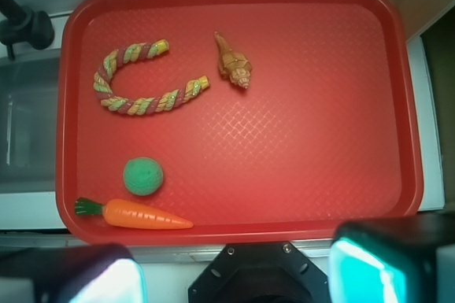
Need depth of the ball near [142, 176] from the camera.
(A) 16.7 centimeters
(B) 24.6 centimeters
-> (B) 24.6 centimeters
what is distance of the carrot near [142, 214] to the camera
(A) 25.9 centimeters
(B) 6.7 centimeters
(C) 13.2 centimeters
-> (A) 25.9 centimeters
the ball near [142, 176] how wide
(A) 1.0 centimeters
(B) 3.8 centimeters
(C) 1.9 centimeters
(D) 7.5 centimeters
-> (B) 3.8 centimeters
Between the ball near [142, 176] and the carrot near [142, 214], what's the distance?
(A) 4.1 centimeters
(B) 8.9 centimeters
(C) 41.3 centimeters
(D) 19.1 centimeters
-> (A) 4.1 centimeters
